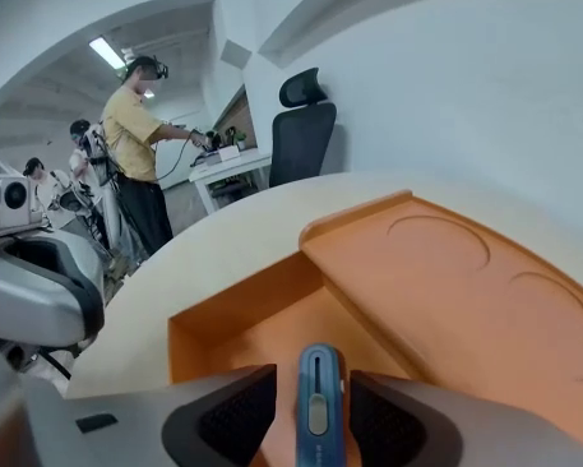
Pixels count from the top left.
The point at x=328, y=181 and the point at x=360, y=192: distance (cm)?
13 cm.

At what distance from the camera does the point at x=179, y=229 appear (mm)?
2689 mm.

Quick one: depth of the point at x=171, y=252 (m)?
0.37 m.

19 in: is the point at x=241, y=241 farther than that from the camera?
No.

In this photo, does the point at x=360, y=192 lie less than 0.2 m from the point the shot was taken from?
No.

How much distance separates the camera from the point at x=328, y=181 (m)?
0.55 m.

